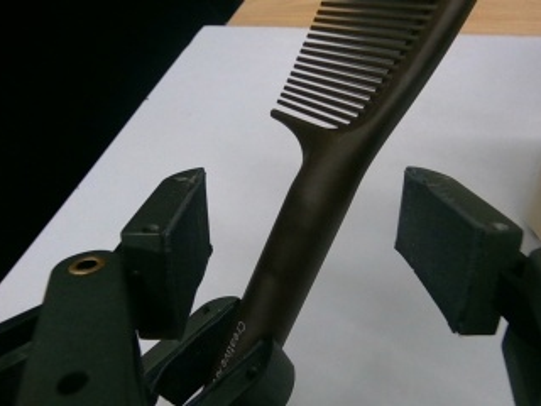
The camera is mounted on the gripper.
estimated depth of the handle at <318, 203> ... 10.6 cm
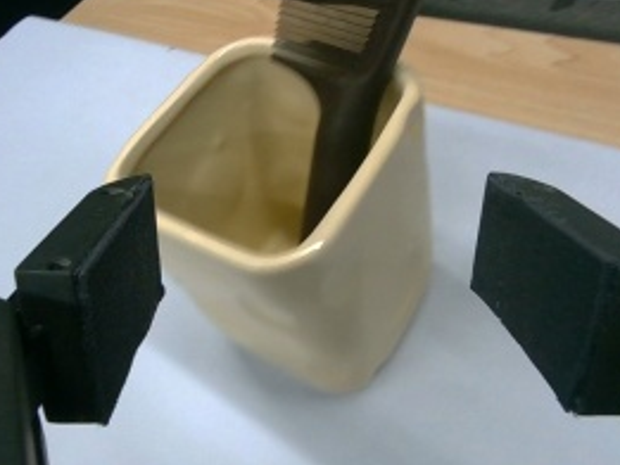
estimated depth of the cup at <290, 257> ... 12.8 cm
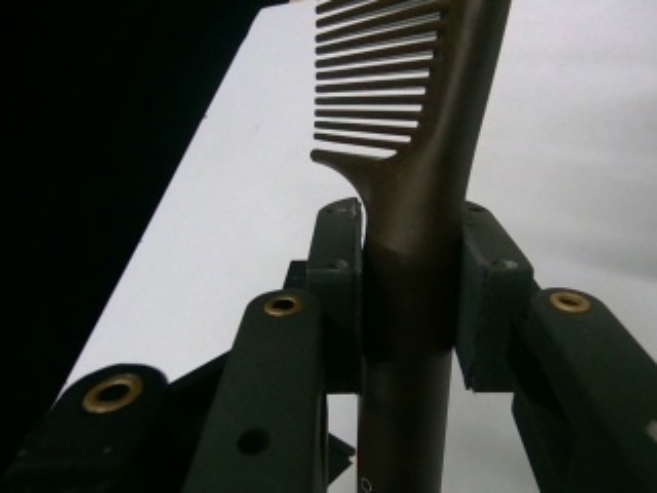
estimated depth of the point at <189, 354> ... 31.2 cm
